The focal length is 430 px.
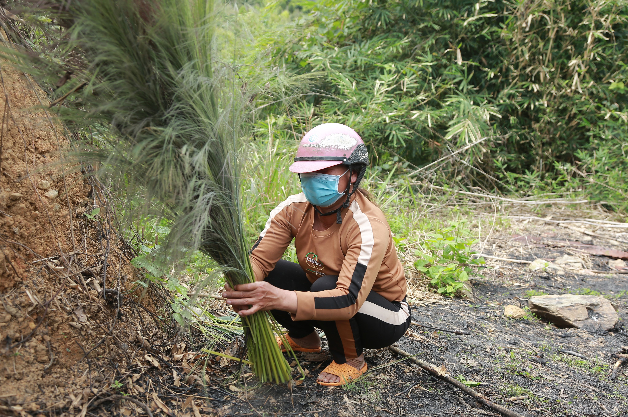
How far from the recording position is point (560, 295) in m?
3.26

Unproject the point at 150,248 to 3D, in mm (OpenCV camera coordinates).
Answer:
(-787, 194, 2074)

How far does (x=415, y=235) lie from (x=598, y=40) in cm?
436

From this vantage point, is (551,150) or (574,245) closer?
(574,245)

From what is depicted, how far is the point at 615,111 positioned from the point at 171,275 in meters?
6.21

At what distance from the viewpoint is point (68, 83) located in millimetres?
1358

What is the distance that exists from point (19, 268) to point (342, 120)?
395 cm

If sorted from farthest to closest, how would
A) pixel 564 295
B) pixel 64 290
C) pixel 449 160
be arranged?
pixel 449 160, pixel 564 295, pixel 64 290

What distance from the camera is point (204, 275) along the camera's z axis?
79.0 inches

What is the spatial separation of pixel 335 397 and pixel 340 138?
1.16 metres

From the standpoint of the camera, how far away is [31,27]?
162cm

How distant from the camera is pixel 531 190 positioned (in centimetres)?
601

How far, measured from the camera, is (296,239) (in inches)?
85.0

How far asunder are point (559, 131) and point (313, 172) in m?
5.63

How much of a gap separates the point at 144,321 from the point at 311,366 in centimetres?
85

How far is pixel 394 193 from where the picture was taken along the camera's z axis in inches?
193

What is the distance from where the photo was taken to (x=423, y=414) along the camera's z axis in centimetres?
190

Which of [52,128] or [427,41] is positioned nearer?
[52,128]

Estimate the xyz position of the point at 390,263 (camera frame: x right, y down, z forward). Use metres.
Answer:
(0.37, 0.27, 2.10)

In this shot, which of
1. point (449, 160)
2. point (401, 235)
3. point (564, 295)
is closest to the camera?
point (564, 295)

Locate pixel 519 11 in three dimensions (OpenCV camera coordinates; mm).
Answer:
(2691, -2576, 5637)

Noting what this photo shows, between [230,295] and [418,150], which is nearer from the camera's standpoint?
[230,295]

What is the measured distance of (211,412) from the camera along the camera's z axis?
5.67 ft
